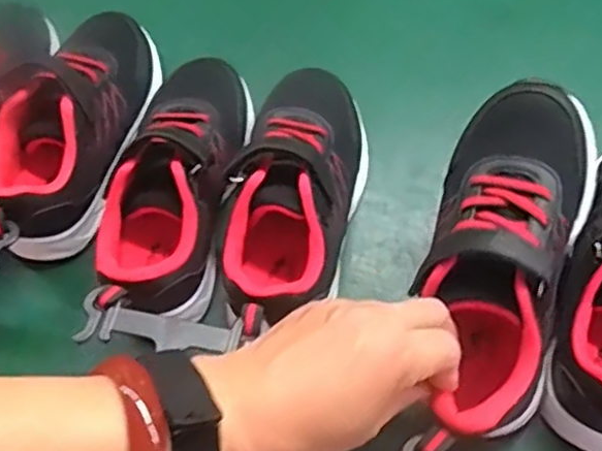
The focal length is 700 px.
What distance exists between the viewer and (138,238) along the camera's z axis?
1.492 ft

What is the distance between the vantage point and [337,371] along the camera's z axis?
30.5 centimetres

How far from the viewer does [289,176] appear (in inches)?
16.56

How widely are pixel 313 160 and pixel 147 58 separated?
190 mm

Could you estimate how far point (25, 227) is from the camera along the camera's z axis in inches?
17.25

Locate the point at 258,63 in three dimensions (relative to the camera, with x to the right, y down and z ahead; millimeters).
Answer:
(-41, -158, 678)

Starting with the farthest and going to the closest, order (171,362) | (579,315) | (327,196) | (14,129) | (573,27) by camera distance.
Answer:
(573,27), (14,129), (327,196), (579,315), (171,362)

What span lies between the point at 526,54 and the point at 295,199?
0.302 metres

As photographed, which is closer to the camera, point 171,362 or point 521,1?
point 171,362

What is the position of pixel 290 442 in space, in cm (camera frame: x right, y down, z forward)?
(-0.4, 9.2, 30.0)

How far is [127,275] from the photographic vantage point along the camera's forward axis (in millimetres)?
402

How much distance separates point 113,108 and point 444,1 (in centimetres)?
32.1

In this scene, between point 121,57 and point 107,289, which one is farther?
point 121,57

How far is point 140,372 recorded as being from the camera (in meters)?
0.295

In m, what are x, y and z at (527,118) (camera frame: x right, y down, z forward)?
(0.124, -0.059, 0.385)

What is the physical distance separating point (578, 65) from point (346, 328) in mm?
386

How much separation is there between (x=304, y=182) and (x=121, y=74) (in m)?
0.181

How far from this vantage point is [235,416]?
0.964 feet

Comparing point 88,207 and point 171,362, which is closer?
point 171,362

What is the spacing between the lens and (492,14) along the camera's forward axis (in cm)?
61.6

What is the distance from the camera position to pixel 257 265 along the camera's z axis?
444mm

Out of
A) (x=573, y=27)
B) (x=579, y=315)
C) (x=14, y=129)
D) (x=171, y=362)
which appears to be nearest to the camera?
(x=171, y=362)

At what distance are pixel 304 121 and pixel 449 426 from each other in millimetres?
212
